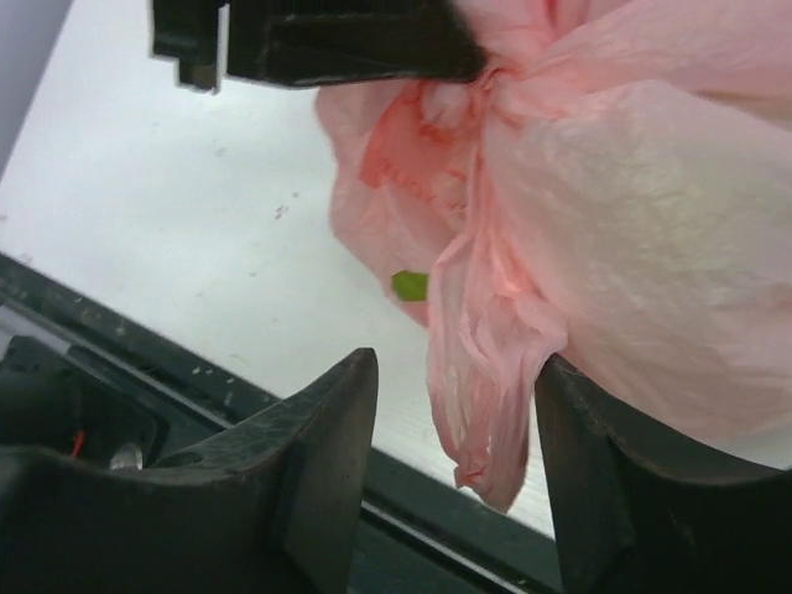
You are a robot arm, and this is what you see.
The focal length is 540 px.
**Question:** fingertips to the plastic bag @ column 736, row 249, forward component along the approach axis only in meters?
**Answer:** roughly 0.015 meters

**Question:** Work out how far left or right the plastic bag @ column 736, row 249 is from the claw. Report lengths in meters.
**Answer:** right: 0.072 meters

